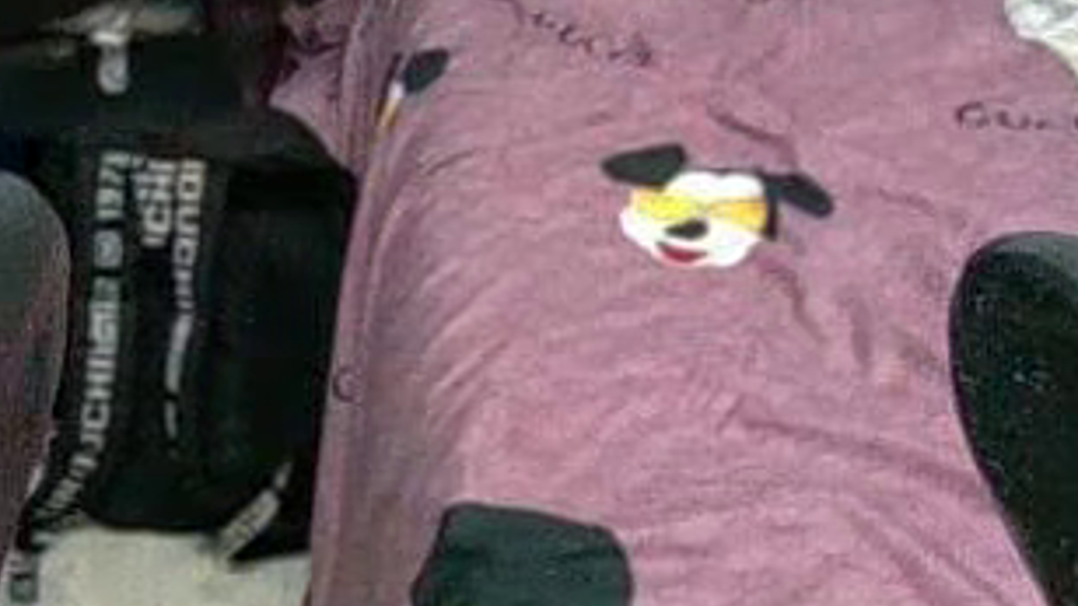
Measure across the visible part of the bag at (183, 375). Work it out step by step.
True size ≈ 34.3 cm
Endpoints: (177, 530), (195, 128)
Apparent size = √((195 − 177)² + (530 − 128)²) = 402 px
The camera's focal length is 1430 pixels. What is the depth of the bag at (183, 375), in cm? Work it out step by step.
Distance = focal length × true size / apparent size = 1430 × 34.3 / 402 = 122.0 cm
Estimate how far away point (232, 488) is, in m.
1.175
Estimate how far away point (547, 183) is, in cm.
86.1
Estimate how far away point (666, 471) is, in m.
0.633
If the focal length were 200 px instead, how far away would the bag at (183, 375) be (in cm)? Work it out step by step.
Distance = focal length × true size / apparent size = 200 × 34.3 / 402 = 17.1 cm
